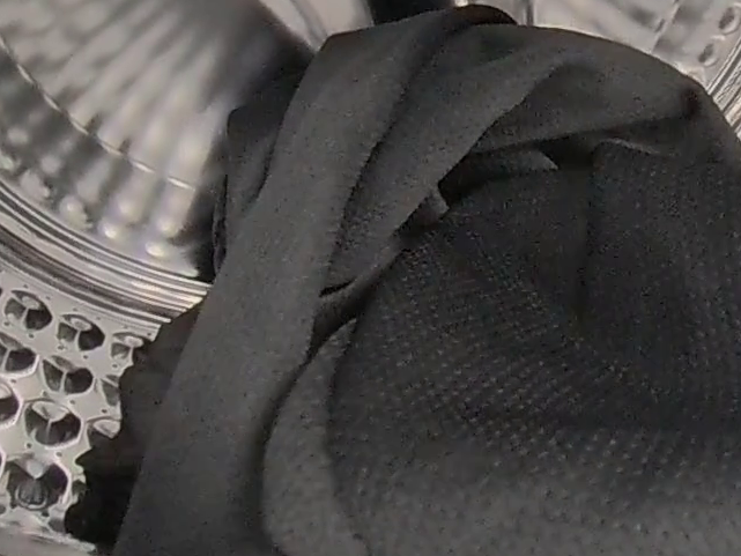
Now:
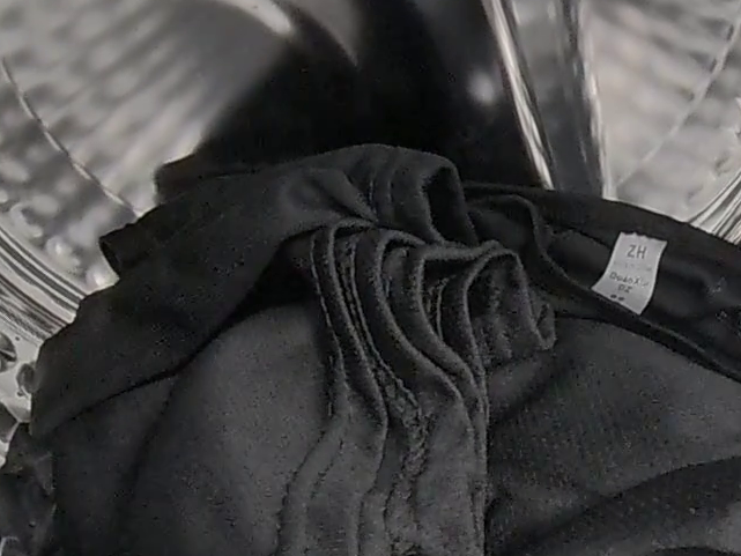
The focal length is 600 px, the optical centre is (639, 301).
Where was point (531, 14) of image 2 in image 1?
out of view
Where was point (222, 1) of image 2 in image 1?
out of view
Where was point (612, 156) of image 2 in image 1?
hidden
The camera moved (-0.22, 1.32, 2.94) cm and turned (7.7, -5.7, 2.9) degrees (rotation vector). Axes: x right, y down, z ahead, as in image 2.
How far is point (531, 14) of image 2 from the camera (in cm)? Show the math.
Same point in image 1: out of view, so can't triangulate
Depth by eye ≈ 22.0 cm
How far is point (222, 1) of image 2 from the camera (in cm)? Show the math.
Same point in image 1: out of view, so can't triangulate
Depth by eye ≈ 18.3 cm
